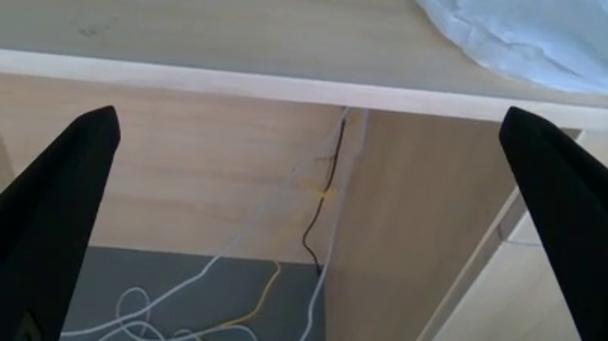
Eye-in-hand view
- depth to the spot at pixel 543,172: 11.5 centimeters
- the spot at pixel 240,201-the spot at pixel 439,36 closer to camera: the spot at pixel 439,36
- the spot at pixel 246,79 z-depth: 29.9 centimeters
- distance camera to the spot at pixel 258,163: 105.1 centimeters
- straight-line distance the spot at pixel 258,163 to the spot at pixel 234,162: 5.2 centimeters
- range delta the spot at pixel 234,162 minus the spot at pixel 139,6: 71.0 centimeters
